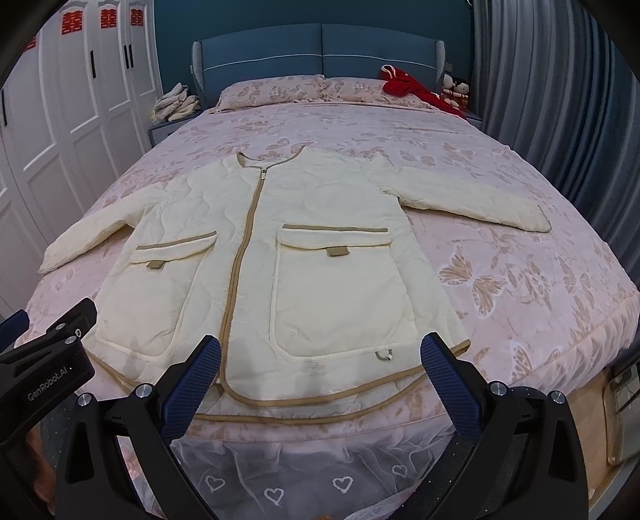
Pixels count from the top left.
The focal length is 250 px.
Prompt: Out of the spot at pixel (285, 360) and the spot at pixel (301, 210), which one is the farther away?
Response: The spot at pixel (301, 210).

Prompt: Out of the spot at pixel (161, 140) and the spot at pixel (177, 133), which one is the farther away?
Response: The spot at pixel (161, 140).

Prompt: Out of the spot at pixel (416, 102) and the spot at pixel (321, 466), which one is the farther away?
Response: The spot at pixel (416, 102).

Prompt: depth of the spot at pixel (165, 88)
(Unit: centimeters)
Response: 140.6 centimetres.

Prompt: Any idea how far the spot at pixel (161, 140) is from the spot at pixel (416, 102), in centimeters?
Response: 188.1 centimetres.

